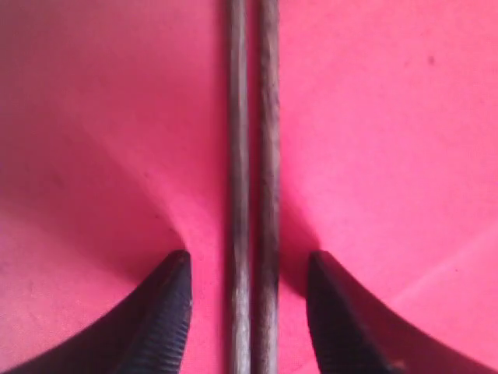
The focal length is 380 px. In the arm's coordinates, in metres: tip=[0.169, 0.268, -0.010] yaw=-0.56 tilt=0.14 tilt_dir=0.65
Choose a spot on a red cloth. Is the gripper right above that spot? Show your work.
Red cloth: pixel (389, 117)
Spot straight below the gripper: (244, 264)
Offset right in the picture ≈ 0.045 m
Offset up in the picture ≈ 0.048 m
Picture right, in the arm's axes = (cos(yaw), sin(yaw)) = (cos(-0.56), sin(-0.56)) = (0.847, -0.531)
Picture up, in the arm's axes = (-sin(yaw), cos(yaw)) = (0.531, 0.847)
Move = offset right × picture right + offset up × picture up = 0.045 × (0.847, -0.531) + 0.048 × (0.531, 0.847) = (0.064, 0.017) m
New position = tip + move = (0.169, 0.268) + (0.064, 0.017) = (0.233, 0.285) m
Length of the move = √(0.064² + 0.017²) = 0.066 m
Lined up (within 0.02 m)? 0.066 ≥ 0.02, so no
